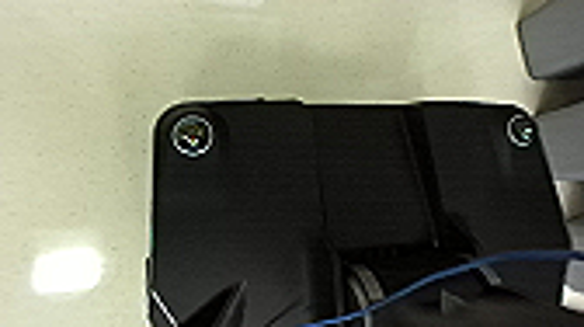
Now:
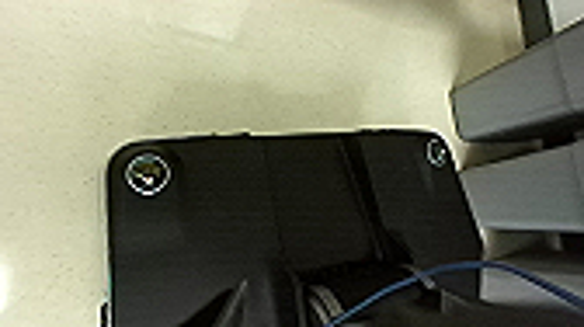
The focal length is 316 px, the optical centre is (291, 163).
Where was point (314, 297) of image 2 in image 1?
[353, 277]
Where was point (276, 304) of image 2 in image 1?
[313, 280]
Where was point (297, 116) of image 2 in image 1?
[356, 87]
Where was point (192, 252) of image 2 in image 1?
[232, 217]
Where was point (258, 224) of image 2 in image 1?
[301, 195]
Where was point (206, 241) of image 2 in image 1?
[246, 208]
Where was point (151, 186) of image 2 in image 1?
[195, 147]
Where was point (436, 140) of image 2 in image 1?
[520, 116]
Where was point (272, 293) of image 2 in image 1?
[310, 269]
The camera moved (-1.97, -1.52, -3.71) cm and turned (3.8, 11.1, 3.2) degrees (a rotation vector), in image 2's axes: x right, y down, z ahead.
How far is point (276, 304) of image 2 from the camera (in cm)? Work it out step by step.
Match in image 1: (313, 280)
Lens distortion: small
Without the rotation = (313, 280) rotated by (-3.8, -11.1, -3.2) degrees = (259, 305)
Shift in x = 259 - 276 = -17 px
Pixels from centre = 259 - 291 = -32 px
Depth = (focal length · move right - pixels from centre · move ahead) / shift = (316 · (-1.97) - (-32) · (-3.71)) / (-17) = (-622.52 - 118.72) / (-17) = -741.24 / (-17) = 43.6 cm
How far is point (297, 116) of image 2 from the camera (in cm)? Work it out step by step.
Match in image 1: (356, 87)
Lens distortion: small
Without the rotation = (356, 87) rotated by (-3.8, -11.1, -3.2) degrees = (290, 108)
Shift in y = 108 - 116 = -8 px, too small to triangulate
Estimated depth ≈ 88.6 cm
